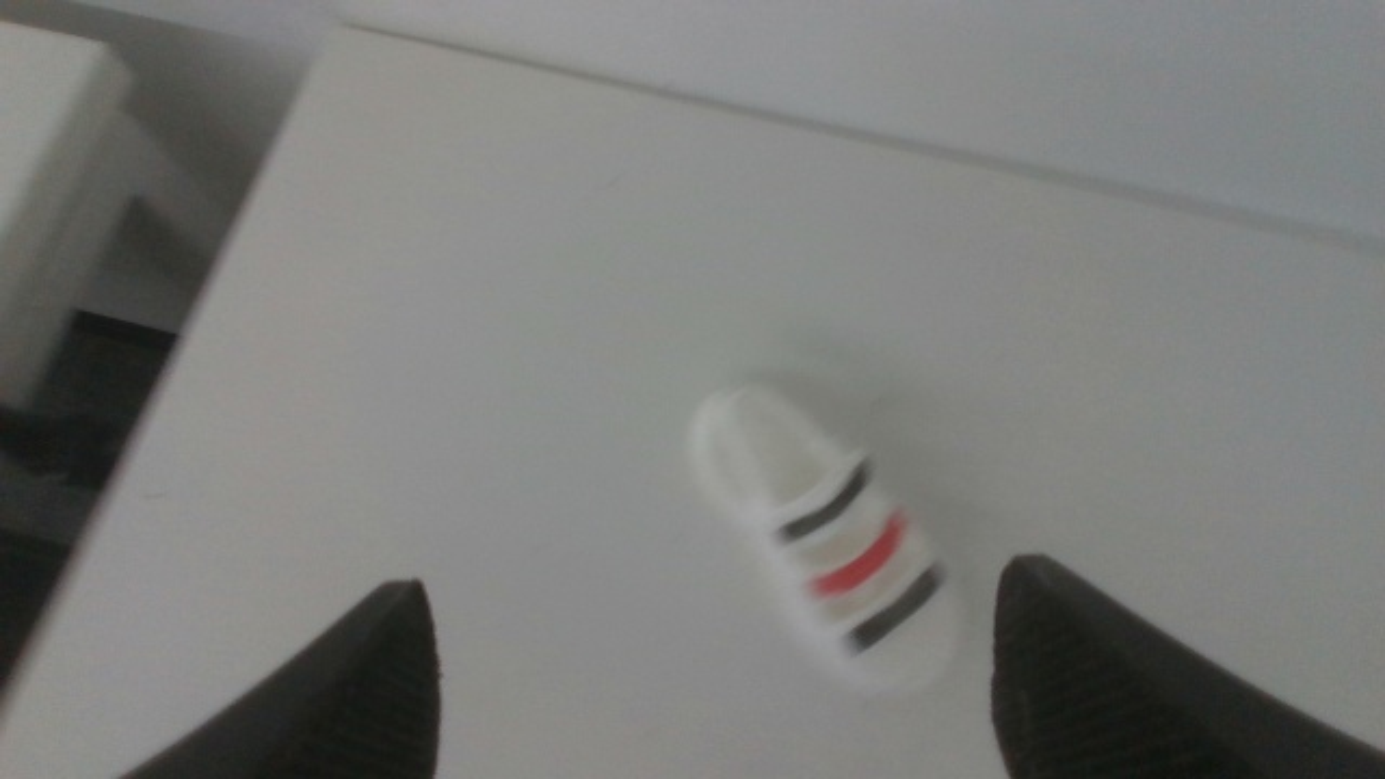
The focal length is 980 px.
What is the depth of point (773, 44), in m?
0.41
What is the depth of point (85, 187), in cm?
47.1
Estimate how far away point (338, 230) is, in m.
0.43
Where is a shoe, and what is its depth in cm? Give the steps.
Position in the image: (834, 537)
Endpoints: (725, 393), (932, 681)
Size in pixels = sqrt((932 - 725)^2 + (681 - 393)^2) = 355 px
Real size: about 13.2 cm
Distance = focal length * real size / size in pixels = 980 * 13.2 / 355 = 36.4 cm
